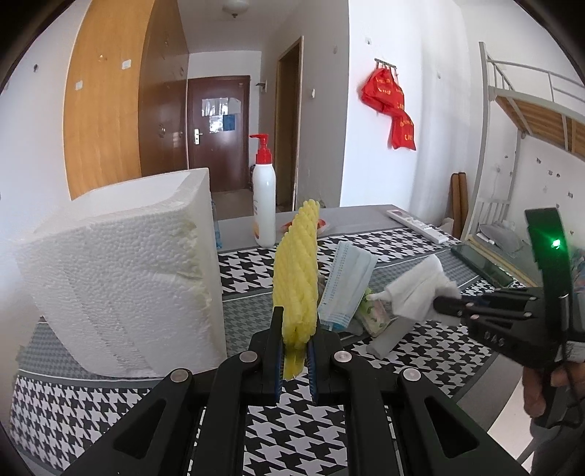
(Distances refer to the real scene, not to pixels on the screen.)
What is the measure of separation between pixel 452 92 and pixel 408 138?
0.96 meters

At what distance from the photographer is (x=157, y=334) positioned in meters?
0.14

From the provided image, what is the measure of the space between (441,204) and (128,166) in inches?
102.77

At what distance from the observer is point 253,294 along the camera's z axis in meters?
0.29

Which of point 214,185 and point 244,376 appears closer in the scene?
point 244,376

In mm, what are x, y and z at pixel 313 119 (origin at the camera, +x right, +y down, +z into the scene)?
(159, -1096, 1581)

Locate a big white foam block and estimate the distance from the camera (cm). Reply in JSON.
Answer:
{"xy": [120, 278], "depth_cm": 10.9}

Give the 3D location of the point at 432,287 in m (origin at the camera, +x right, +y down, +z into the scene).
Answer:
(0.138, 0.032, 0.194)

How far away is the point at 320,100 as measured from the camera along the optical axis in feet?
4.65

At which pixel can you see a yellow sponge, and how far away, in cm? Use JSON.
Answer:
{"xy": [296, 263], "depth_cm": 10.8}

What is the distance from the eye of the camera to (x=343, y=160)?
4.360 feet

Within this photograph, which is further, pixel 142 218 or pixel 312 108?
pixel 312 108

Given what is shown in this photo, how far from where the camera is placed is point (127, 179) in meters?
1.01

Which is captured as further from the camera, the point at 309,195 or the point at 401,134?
the point at 309,195

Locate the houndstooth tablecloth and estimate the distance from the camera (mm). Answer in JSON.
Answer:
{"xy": [292, 421], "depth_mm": 149}

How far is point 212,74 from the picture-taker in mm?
2549

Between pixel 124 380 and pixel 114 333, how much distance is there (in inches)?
3.15

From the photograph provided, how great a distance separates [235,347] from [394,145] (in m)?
1.60

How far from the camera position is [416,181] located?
63.72 inches

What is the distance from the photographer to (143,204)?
0.22 meters
